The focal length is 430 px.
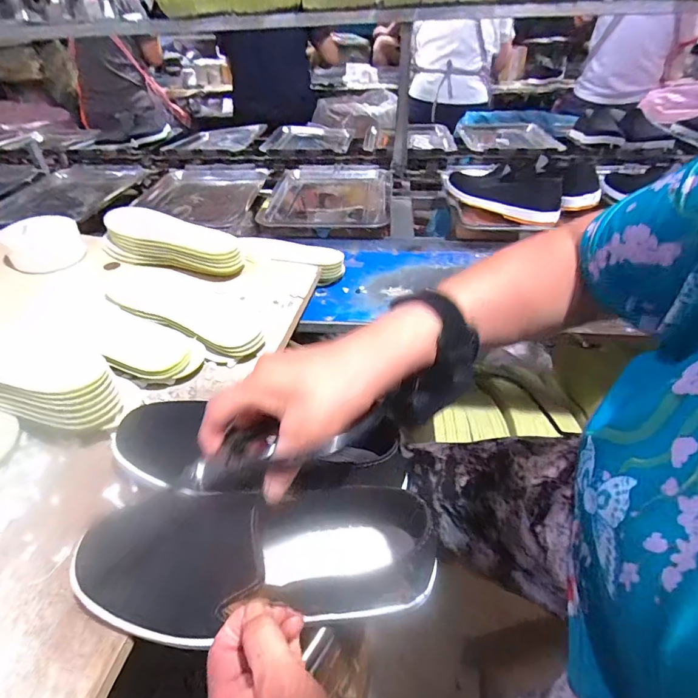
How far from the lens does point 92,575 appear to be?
300 millimetres

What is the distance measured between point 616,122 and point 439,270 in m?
0.89

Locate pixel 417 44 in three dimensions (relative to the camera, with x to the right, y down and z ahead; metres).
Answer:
(0.335, -1.478, 2.065)

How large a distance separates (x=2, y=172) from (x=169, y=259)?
95.1 centimetres

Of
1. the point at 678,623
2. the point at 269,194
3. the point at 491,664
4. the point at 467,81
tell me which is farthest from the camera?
the point at 467,81

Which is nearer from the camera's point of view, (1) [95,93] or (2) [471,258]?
(2) [471,258]

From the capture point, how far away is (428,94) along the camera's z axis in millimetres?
2043

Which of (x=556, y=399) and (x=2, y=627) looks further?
(x=556, y=399)

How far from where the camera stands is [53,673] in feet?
0.91

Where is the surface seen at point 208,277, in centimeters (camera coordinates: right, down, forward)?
(-21.8, -11.2, 66.0)

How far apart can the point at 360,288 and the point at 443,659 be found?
2.325 feet

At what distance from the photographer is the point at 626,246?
0.27m

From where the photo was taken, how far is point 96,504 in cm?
36.6

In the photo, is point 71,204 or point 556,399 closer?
point 556,399

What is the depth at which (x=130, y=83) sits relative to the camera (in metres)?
2.19

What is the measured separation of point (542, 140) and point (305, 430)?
60.44 inches

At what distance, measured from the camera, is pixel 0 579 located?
1.059ft

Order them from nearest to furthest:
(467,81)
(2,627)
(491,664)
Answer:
(2,627) < (491,664) < (467,81)

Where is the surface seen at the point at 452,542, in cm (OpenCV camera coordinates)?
(12.2, 22.8, 50.1)

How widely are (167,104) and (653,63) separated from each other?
95.72 inches

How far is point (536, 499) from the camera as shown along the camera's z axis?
1.436ft

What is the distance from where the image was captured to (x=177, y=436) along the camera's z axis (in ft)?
1.31

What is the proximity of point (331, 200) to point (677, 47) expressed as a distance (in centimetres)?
196.4
